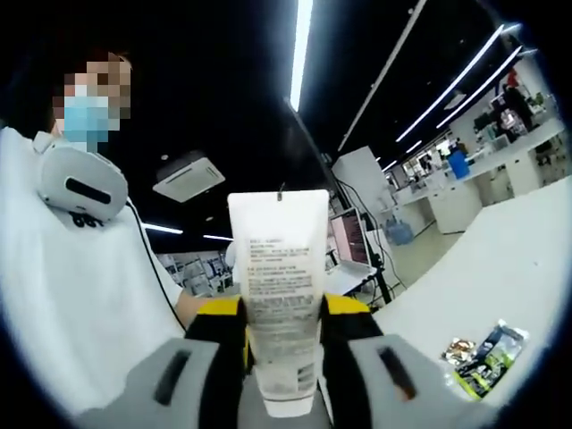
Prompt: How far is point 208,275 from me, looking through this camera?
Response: ~549.8 centimeters

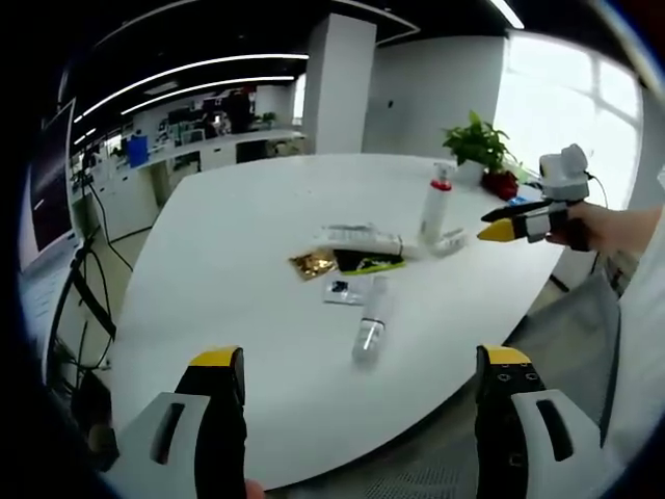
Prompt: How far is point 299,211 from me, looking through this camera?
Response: ~51.5 centimeters

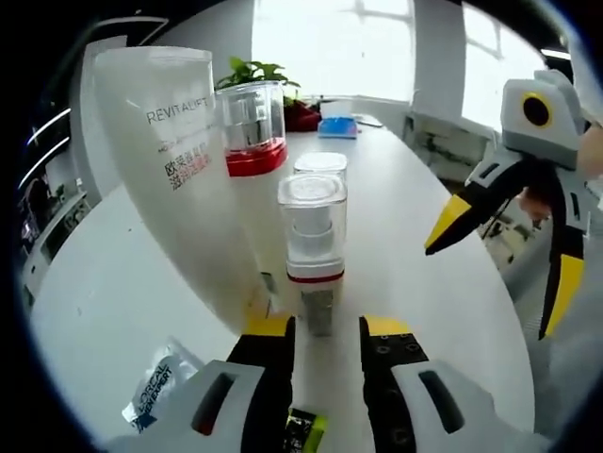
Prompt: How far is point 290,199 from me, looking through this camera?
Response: ~7.4 centimeters

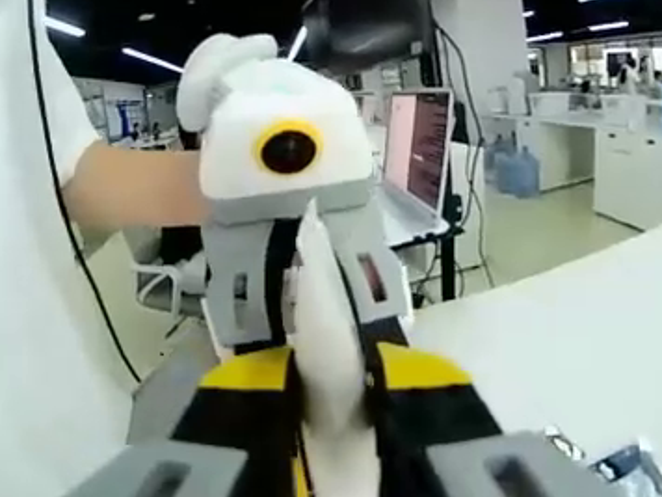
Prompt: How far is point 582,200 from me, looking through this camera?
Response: ~306.4 centimeters

